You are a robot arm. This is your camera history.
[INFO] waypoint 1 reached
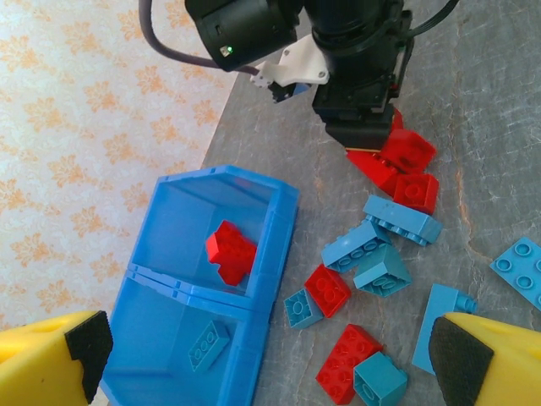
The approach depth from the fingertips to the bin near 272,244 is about 25.8 cm.
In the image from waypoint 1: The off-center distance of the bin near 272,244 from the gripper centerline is 0.2 cm right.
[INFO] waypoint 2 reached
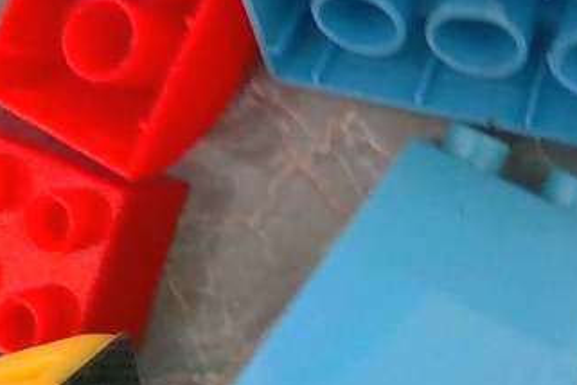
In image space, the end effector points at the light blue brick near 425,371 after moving up.
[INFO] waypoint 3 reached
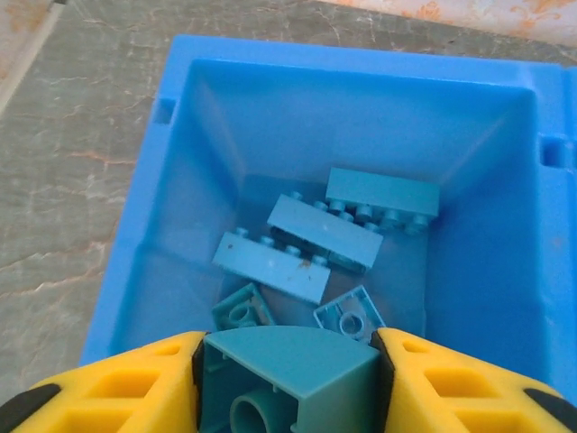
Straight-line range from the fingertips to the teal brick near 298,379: 2.7 cm.
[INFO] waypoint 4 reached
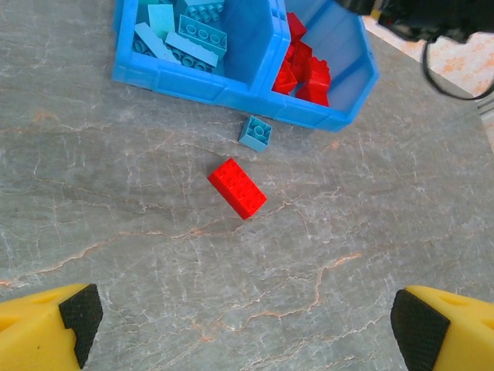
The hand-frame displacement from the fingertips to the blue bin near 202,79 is 4.8 cm left, 3.5 cm up and 26.3 cm forward.
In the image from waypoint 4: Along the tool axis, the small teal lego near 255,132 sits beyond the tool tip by 29.3 cm.
